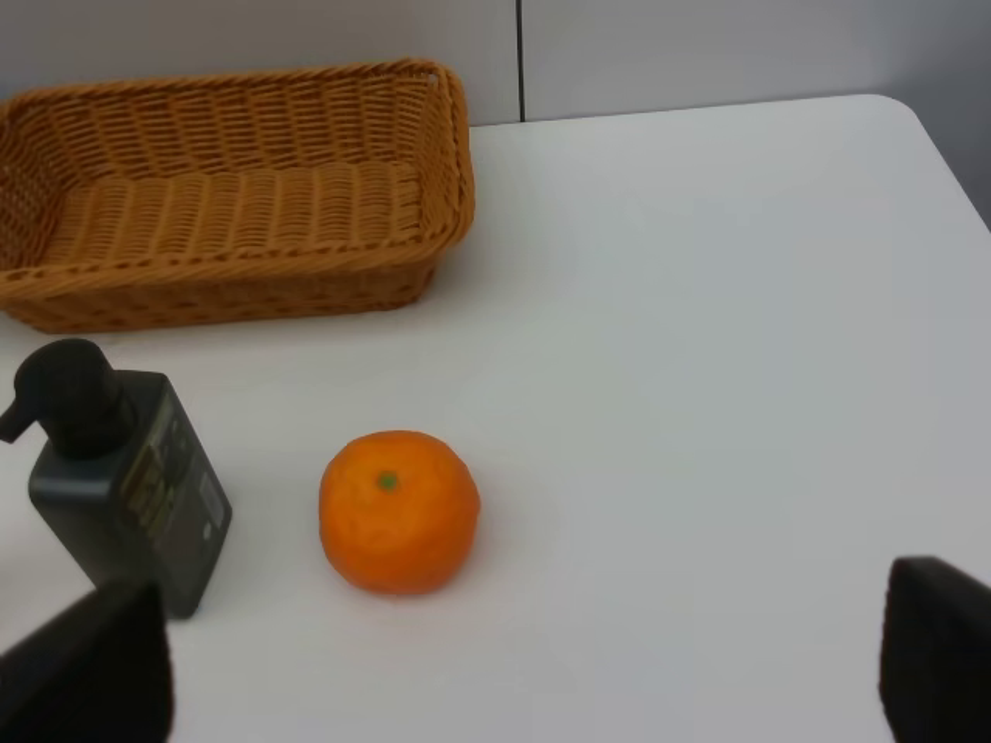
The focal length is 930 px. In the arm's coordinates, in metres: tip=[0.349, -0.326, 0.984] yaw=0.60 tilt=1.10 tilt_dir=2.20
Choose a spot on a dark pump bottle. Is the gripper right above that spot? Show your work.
Dark pump bottle: at (129, 485)
Spot straight below the gripper: below the image
Error right in the image ≈ -0.156 m
Error up in the image ≈ 0.151 m
Image right, in the arm's axes = (cos(yaw), sin(yaw)) = (cos(0.60), sin(0.60)) = (0.825, 0.565)
Image up, in the arm's axes = (-sin(yaw), cos(yaw)) = (-0.565, 0.825)
Move = error right * image right + error up * image up = -0.156 * (0.825, 0.565) + 0.151 * (-0.565, 0.825) = (-0.214, 0.036) m
Target = tip + move = (0.349, -0.326) + (-0.214, 0.036) = (0.135, -0.290) m
Distance to move = sqrt((-0.214)^2 + 0.036^2) = 0.217 m
Lined up (within 0.02 m)? 0.217 >= 0.02, so no
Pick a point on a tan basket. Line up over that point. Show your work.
Tan basket: at (234, 285)
Spot straight below the gripper: below the image
Error right in the image ≈ -0.162 m
Error up in the image ≈ 0.323 m
Image right, in the arm's axes = (cos(yaw), sin(yaw)) = (cos(0.60), sin(0.60)) = (0.825, 0.565)
Image up, in the arm's axes = (-sin(yaw), cos(yaw)) = (-0.565, 0.825)
Move = error right * image right + error up * image up = -0.162 * (0.825, 0.565) + 0.323 * (-0.565, 0.825) = (-0.316, 0.175) m
Target = tip + move = (0.349, -0.326) + (-0.316, 0.175) = (0.033, -0.151) m
Distance to move = sqrt((-0.316)^2 + 0.175^2) = 0.361 m
Lined up before moving (within 0.02 m)? 0.361 >= 0.02, so no
